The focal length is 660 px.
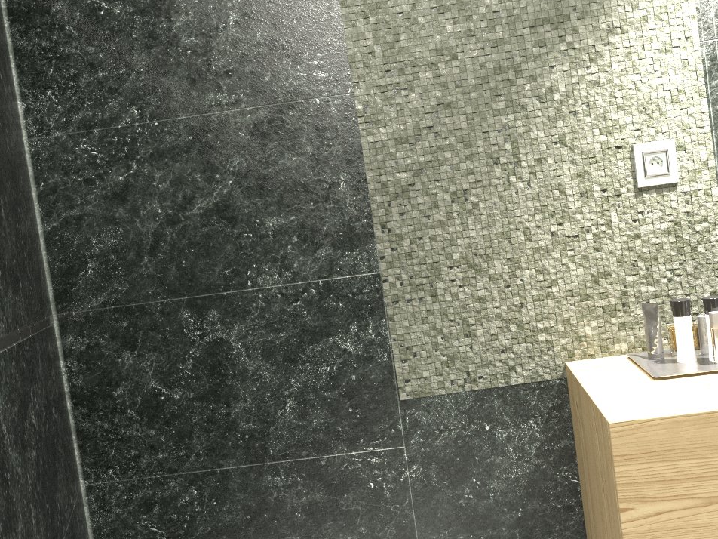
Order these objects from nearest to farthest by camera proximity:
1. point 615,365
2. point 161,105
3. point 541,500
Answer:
point 615,365 < point 541,500 < point 161,105

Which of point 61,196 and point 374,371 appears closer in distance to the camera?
point 374,371

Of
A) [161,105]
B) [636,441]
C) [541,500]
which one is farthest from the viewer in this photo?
[161,105]

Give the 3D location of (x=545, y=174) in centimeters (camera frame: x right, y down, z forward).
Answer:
(56, -29, 193)

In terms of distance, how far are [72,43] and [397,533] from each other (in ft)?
5.96

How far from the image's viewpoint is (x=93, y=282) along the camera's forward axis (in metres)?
2.19

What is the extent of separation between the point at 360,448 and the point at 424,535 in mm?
341

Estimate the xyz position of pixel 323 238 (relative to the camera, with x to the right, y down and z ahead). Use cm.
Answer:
(-11, -10, 206)

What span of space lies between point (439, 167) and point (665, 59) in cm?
74

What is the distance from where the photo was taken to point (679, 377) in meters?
1.58

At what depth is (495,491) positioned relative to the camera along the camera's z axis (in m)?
2.02

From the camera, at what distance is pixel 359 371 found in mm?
2066

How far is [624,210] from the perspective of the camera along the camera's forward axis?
190 centimetres

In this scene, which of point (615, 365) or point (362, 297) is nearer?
point (615, 365)

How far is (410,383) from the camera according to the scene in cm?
204

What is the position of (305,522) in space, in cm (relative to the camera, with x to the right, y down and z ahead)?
(-16, 80, 212)

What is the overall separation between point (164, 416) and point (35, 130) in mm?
969

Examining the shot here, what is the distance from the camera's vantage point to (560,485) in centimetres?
198

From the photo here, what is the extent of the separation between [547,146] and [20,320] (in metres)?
1.47

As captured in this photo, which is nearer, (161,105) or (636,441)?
(636,441)

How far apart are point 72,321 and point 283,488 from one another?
0.85 meters

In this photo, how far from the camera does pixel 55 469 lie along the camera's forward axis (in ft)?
6.00

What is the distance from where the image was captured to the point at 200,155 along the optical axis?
2.11 meters
